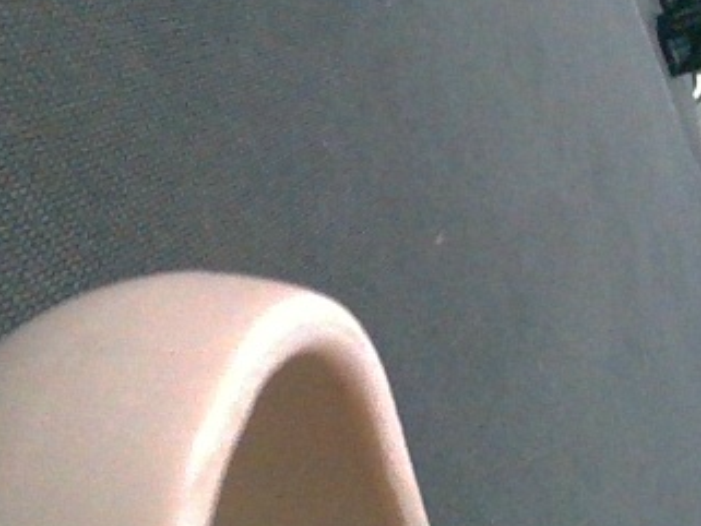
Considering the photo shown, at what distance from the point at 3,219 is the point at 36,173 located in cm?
1.3

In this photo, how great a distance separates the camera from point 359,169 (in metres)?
0.278

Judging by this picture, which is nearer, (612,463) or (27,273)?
(27,273)

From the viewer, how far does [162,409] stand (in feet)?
0.207

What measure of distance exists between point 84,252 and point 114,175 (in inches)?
0.80

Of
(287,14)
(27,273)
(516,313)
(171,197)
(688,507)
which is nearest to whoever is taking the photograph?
(27,273)

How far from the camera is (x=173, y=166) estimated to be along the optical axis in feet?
0.625

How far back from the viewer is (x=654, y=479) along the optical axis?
541mm

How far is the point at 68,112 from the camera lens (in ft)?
0.542

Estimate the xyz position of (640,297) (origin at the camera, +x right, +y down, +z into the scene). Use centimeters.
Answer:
(21.3, 2.6, 65.7)

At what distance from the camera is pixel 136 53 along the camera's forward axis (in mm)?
189

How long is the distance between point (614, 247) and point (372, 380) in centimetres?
57.2

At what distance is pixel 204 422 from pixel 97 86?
129 millimetres

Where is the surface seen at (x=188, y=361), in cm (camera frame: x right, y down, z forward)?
(-1.2, 0.8, 6.6)

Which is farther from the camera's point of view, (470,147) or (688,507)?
(688,507)

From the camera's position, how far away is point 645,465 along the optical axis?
53.3 cm

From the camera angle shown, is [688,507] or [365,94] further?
[688,507]

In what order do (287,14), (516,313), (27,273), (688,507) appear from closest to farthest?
(27,273)
(287,14)
(516,313)
(688,507)

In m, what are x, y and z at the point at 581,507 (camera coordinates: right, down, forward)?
(0.105, 0.112, 0.400)

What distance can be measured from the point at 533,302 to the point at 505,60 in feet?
0.474

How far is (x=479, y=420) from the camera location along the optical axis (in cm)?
31.7

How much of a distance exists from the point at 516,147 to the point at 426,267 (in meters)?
0.169

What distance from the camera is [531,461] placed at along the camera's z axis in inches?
13.98
